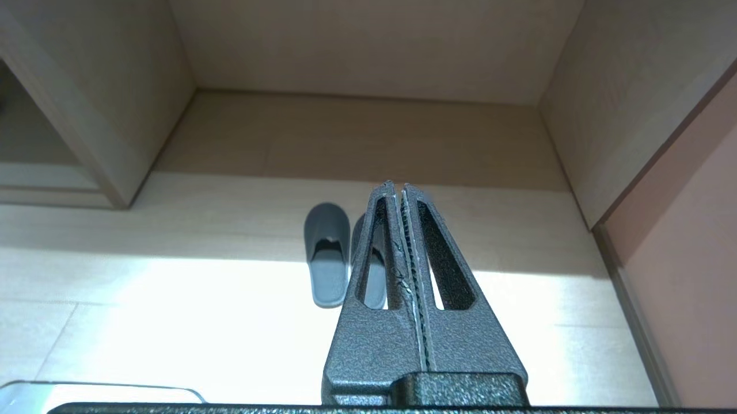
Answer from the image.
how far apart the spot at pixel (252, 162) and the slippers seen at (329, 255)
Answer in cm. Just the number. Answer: 38.8
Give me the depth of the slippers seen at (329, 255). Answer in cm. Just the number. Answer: 85.0
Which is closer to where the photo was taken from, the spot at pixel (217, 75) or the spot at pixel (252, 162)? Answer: spot at pixel (252, 162)
